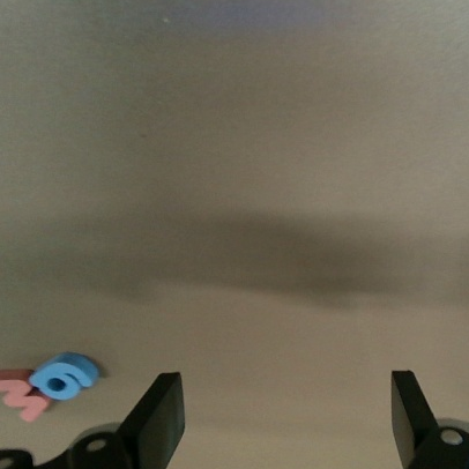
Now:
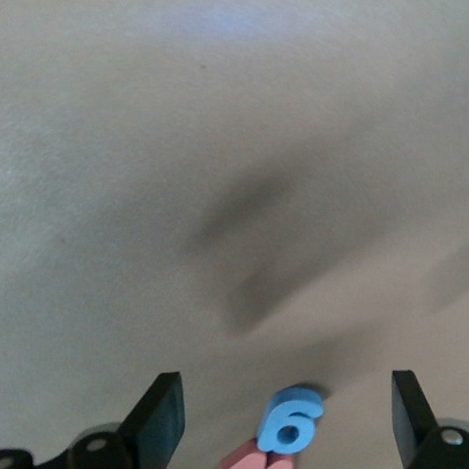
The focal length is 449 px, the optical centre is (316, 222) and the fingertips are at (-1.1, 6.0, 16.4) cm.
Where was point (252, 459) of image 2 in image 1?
[19, 384]
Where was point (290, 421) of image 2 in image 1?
[63, 377]
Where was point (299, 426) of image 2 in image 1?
[68, 384]
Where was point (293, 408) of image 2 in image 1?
[70, 370]
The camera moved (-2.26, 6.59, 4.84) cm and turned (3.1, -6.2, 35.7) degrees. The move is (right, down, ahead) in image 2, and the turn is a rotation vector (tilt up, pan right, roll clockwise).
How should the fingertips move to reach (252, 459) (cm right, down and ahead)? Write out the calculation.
Match in image 1: (19, 384)
Lens distortion: small
Corrected for the turn = (19, 384) rotated by (-3.1, 6.2, -35.7) degrees = (225, 529)
Disparity in y = 529 - 459 = 70 px
Pixels from centre = 529 - 222 = 307 px
Depth = (focal length * move down - pixels from centre * move ahead) / disparity = (449 * 6.59 - 307 * 4.84) / 70 = (2958.91 - 1485.88) / 70 = 1473.03 / 70 = 21.0 cm
Right of the camera = (x - centre x) * depth / focal length = (252 - 316) * 21.0 / 449 = -3.0 cm
Down from the camera = (y - centre y) * depth / focal length = (459 - 222) * 21.0 / 449 = 11.1 cm
From the fingertips = (right, down, depth) - fingertips = (-3.0, 11.1, 21.0) - (-1.1, 6.0, 16.4) = (-1.9, 5.1, 4.6) cm
Is that point where the fingertips would close? no
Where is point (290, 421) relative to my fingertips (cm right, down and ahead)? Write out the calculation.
Match in image 1: (63, 377)
Lens distortion: small
Corrected for the turn = (63, 377) rotated by (-3.1, 6.2, -35.7) degrees = (255, 500)
Disparity in y = 500 - 421 = 79 px
Pixels from centre = 500 - 222 = 278 px
Depth = (focal length * move down - pixels from centre * move ahead) / disparity = (449 * 6.59 - 278 * 4.84) / 79 = (2958.91 - 1345.52) / 79 = 1613.39 / 79 = 20.4 cm
Right of the camera = (x - centre x) * depth / focal length = (290 - 316) * 20.4 / 449 = -1.2 cm
Down from the camera = (y - centre y) * depth / focal length = (421 - 222) * 20.4 / 449 = 9.0 cm
From the fingertips = (right, down, depth) - fingertips = (-1.2, 9.0, 20.4) - (-1.1, 6.0, 16.4) = (-0.1, 3.0, 4.0) cm
Is that point where the fingertips would close? no
